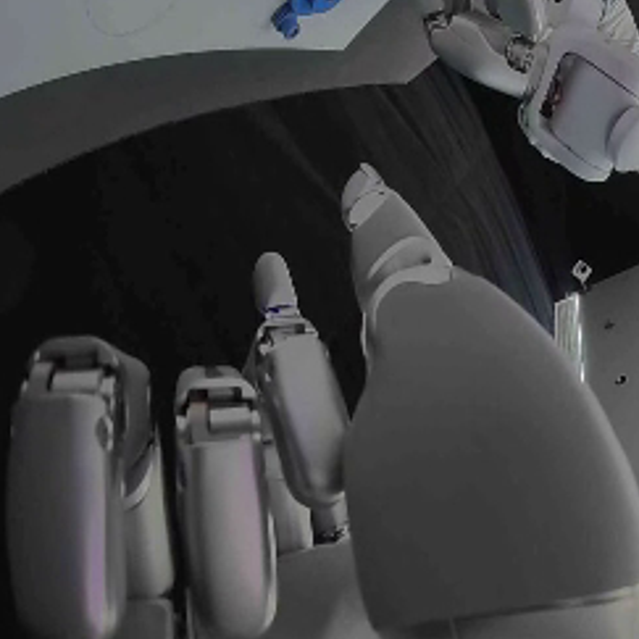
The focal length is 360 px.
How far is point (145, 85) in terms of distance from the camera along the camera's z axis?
9.46 inches

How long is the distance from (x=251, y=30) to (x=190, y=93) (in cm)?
7.3

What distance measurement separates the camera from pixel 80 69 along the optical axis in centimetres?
17.7

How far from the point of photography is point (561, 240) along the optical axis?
263.9 centimetres

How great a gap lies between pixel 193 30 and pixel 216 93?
105 millimetres

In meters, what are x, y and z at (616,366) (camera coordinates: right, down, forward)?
(1.965, 0.245, 1.816)

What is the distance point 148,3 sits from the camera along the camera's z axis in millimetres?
173

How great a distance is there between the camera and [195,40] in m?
0.234

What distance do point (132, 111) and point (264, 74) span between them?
0.160 meters

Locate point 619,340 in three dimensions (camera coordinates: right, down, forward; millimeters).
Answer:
(2132, 108, 1952)

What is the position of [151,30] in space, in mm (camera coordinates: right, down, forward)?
(-115, -151, 194)

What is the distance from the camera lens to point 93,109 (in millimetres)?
218

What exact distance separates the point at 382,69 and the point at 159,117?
45.3 centimetres

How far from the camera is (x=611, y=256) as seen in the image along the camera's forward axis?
2452 millimetres

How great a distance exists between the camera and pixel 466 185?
6.670 ft

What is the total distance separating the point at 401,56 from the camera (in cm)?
58.0
